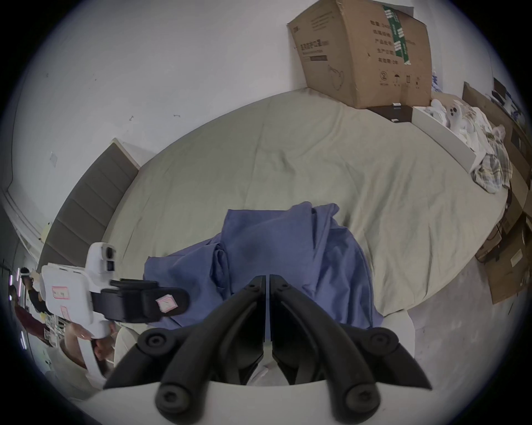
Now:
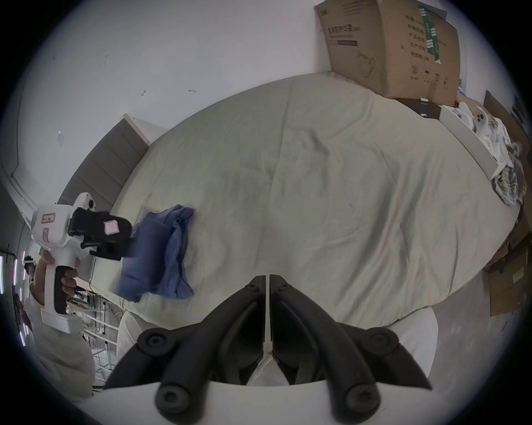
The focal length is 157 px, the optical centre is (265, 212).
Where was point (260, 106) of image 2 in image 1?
[239, 129]
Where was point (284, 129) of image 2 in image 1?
[257, 152]
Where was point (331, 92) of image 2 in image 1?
[304, 110]
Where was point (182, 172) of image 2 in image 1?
[168, 197]
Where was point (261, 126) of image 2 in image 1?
[238, 150]
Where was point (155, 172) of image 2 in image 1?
[144, 197]
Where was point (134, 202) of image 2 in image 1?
[126, 225]
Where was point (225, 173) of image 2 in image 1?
[205, 197]
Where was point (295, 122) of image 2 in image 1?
[268, 144]
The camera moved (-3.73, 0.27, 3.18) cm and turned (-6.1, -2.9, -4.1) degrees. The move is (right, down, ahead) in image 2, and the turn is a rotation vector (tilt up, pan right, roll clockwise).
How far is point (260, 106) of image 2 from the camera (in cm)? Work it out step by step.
In image 1: (239, 129)
Lens distortion: too large to triangulate
Depth ≈ 53.6 cm
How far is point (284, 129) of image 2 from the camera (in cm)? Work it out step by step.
In image 1: (257, 152)
Lens distortion: too large to triangulate
Depth ≈ 38.3 cm
